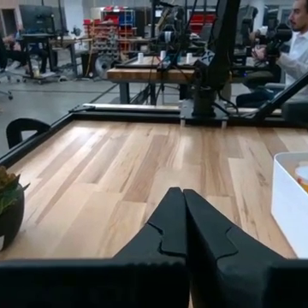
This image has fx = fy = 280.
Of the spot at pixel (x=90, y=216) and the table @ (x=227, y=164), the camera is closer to the spot at pixel (x=90, y=216).
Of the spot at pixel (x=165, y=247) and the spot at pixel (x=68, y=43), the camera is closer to the spot at pixel (x=165, y=247).
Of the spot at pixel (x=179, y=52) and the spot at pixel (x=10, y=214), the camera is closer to the spot at pixel (x=10, y=214).
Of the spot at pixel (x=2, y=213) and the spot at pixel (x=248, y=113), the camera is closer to the spot at pixel (x=2, y=213).
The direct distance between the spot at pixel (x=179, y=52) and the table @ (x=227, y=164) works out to 143.8 cm.
